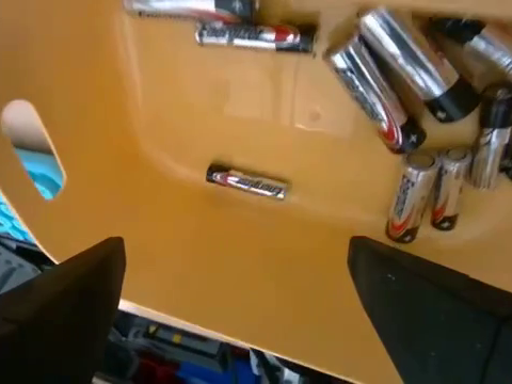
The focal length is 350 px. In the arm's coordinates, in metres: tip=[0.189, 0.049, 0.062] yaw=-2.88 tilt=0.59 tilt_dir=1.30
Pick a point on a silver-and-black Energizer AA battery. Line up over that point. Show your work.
Silver-and-black Energizer AA battery: at (397, 42)
Spot straight below the gripper: (284, 121)
Error right in the image ≈ 0.032 m
Error up in the image ≈ 0.043 m
Image right, in the arm's axes = (cos(yaw), sin(yaw)) = (cos(-2.88), sin(-2.88)) = (-0.966, -0.259)
Image up, in the arm's axes = (-sin(yaw), cos(yaw)) = (0.259, -0.966)
Move = error right × image right + error up × image up = 0.032 × (-0.966, -0.259) + 0.043 × (0.259, -0.966) = (-0.020, -0.050) m
New position = tip + move = (0.189, 0.049) + (-0.020, -0.050) = (0.169, -0.001) m
Distance to move = √((-0.020)² + (-0.050)²) = 0.054 m
Already lined up (within 0.02 m)? 0.054 ≥ 0.02, so no
